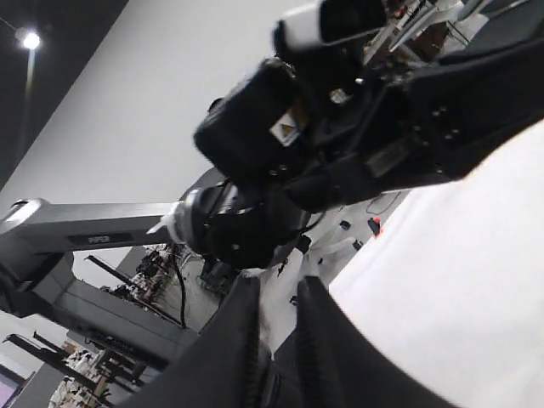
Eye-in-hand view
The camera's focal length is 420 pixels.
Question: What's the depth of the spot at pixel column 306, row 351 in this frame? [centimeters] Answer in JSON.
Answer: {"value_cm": 10.0}

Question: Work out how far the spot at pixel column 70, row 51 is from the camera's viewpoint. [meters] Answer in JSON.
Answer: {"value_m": 3.725}

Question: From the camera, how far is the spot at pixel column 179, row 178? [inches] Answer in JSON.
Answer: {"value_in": 144.2}

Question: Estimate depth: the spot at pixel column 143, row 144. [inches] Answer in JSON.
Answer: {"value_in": 144.4}

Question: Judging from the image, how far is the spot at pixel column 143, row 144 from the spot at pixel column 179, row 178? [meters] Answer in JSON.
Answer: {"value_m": 0.434}

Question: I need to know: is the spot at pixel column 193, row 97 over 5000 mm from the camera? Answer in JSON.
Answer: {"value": false}

